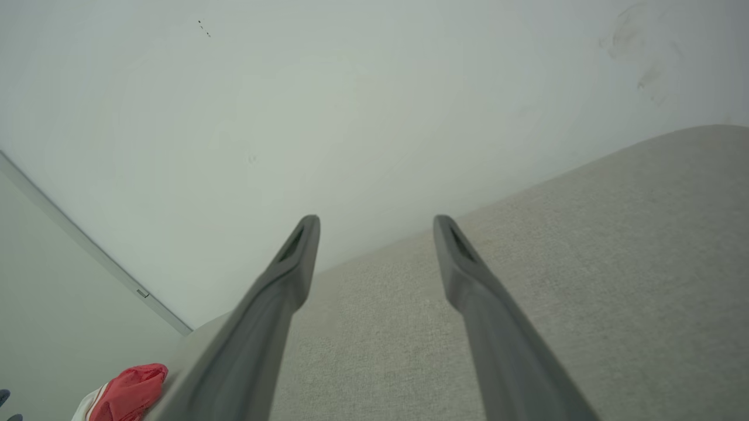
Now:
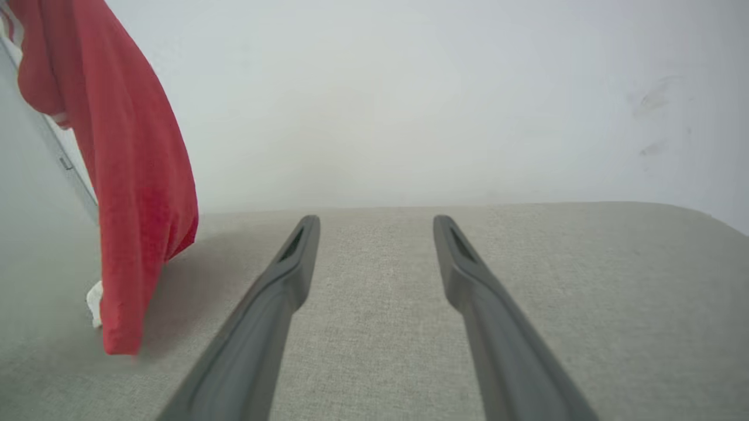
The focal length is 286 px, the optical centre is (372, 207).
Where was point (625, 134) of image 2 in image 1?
[612, 77]
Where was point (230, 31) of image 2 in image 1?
[230, 140]
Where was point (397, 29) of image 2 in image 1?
[360, 81]
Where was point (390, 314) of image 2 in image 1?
[435, 343]
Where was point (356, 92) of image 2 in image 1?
[348, 145]
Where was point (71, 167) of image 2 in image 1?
[148, 294]
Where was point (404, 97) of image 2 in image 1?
[390, 132]
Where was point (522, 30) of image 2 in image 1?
[468, 33]
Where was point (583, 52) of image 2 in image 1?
[534, 25]
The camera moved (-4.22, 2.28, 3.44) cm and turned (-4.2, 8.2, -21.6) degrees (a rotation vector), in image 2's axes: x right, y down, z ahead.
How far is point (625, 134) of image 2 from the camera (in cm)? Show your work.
Same point in image 1: (612, 77)
Lens distortion: too large to triangulate
Depth by eye ~ 49.2 cm
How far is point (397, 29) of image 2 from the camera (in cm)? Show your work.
Same point in image 1: (360, 81)
Lens distortion: small
Without the rotation = (360, 81) rotated by (4.2, -8.2, 21.6) degrees = (372, 52)
Parallax in x = 372 - 397 = -25 px
Pixels from centre = 372 - 372 = 0 px
Depth = (focal length * move right - pixels from centre * move ahead) / parallax = (286 * (-4.22) - 0 * 3.44) / (-25) = (-1206.92 - 0) / (-25) = -1206.92 / (-25) = 48.3 cm
